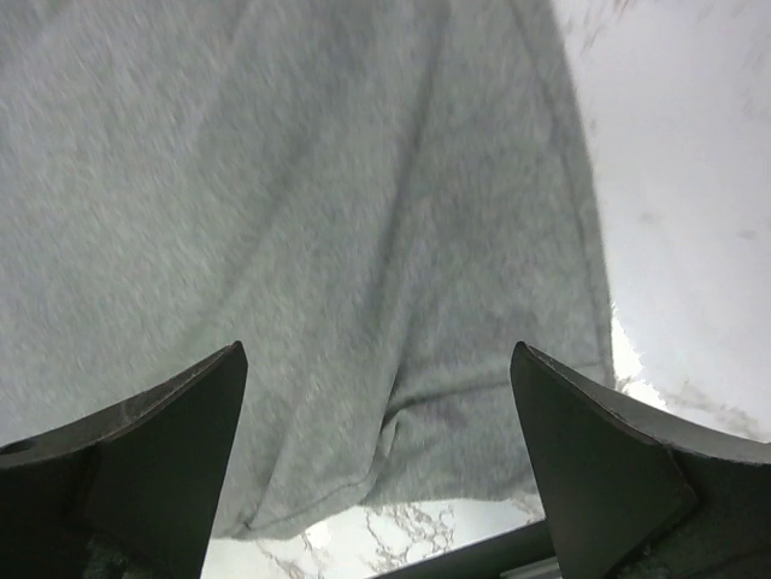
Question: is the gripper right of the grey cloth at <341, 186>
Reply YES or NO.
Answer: YES

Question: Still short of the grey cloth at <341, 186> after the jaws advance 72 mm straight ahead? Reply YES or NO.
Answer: YES

